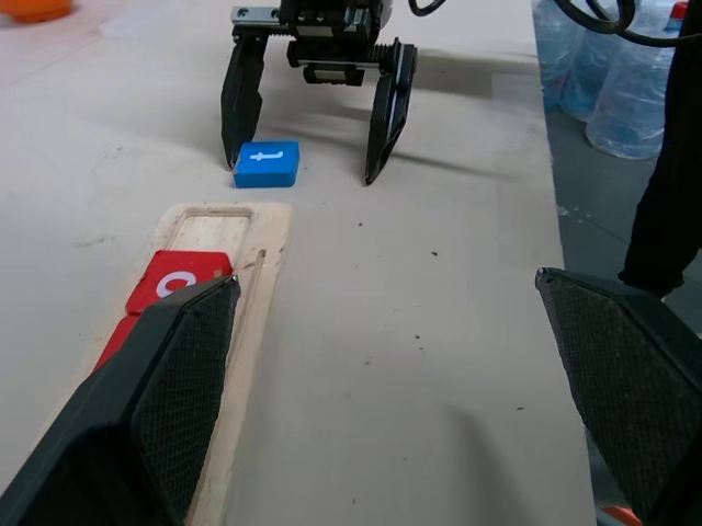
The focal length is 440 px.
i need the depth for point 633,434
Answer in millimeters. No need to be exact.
69 mm.
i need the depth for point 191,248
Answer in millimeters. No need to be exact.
188 mm.
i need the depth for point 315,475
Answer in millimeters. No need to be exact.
121 mm.
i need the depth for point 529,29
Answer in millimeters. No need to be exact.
382 mm.
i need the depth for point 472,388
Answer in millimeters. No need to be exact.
138 mm.
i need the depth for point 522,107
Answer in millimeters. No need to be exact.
277 mm.
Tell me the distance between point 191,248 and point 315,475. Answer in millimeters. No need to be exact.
112 mm.
